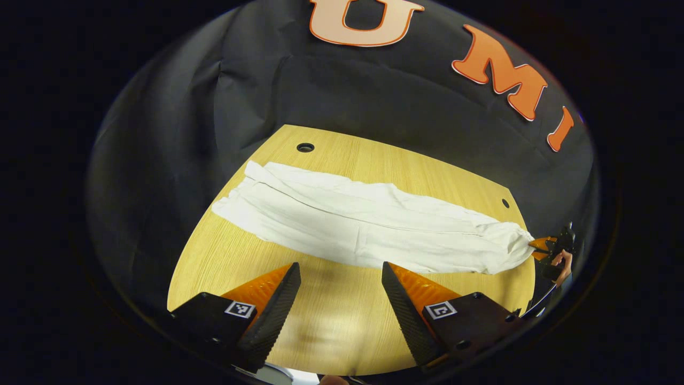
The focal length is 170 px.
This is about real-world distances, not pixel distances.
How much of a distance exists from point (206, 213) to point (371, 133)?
0.580 m

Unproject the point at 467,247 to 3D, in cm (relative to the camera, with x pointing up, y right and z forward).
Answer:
(-15.2, 32.5, 33.5)

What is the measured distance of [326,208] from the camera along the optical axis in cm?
36.7

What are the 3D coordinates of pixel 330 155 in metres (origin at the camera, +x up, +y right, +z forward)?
(0.136, -0.033, 0.505)

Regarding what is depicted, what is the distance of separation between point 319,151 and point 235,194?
288 mm

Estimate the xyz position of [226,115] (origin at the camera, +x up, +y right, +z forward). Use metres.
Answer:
(0.301, -0.381, 0.412)

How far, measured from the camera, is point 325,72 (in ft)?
1.310

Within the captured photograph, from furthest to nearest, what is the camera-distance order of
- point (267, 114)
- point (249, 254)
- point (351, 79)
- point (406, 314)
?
point (267, 114), point (351, 79), point (249, 254), point (406, 314)

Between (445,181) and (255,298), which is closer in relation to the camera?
(255,298)

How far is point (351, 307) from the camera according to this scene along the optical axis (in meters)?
0.234

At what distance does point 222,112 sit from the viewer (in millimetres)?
397

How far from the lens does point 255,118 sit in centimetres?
48.0

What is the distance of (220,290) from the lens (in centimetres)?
20.0

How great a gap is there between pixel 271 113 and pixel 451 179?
709 millimetres

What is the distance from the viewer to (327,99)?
48.3 cm

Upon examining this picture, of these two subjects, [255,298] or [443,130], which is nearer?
[255,298]

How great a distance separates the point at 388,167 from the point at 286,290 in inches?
18.99

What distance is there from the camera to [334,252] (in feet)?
0.997

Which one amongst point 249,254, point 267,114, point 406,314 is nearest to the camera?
point 406,314

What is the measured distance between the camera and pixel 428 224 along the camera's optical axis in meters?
0.373

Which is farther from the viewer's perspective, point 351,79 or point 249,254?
point 351,79

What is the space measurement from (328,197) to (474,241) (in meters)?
0.420

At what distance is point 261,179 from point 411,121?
1.639 ft
